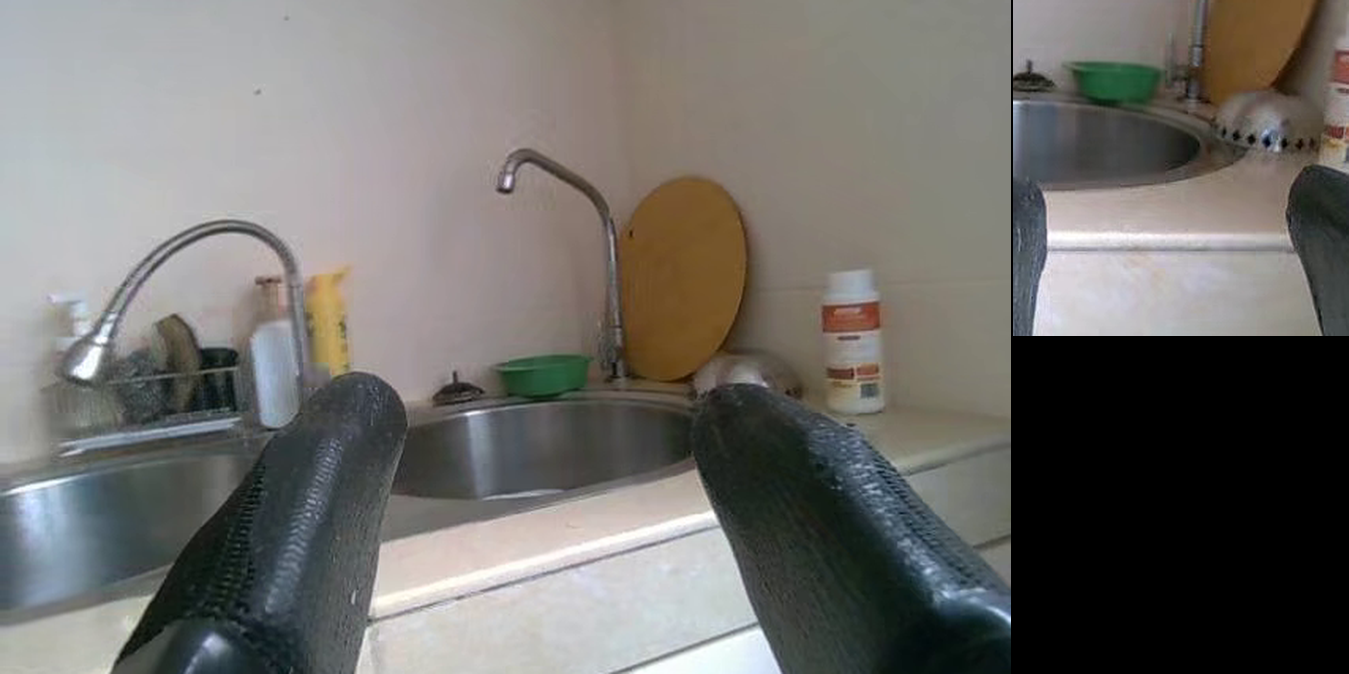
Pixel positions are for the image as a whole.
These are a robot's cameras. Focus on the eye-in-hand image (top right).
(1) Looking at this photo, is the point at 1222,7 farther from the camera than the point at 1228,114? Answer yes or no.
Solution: yes
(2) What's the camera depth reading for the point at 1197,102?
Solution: 825 millimetres
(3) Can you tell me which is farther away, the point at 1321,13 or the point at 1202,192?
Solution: the point at 1321,13
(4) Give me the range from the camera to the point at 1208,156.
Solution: 532 millimetres
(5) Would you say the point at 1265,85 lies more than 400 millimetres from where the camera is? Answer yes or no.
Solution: yes
